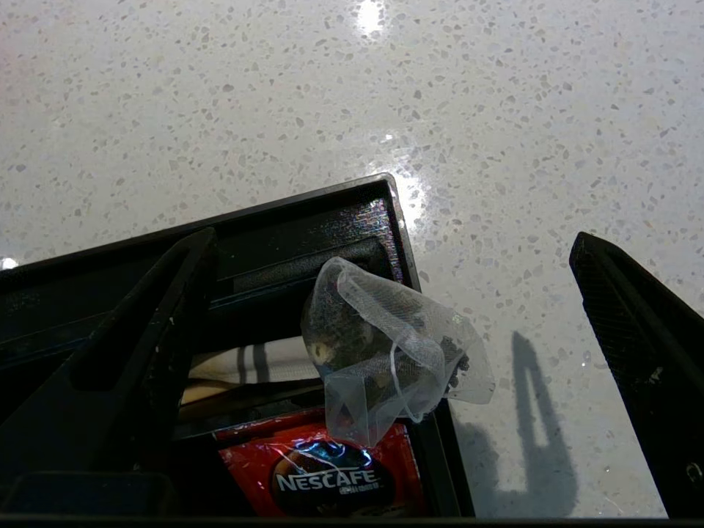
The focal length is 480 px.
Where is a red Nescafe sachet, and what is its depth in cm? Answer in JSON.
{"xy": [309, 475], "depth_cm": 16.3}
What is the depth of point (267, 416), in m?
0.157
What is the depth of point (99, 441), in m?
0.069
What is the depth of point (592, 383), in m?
0.213
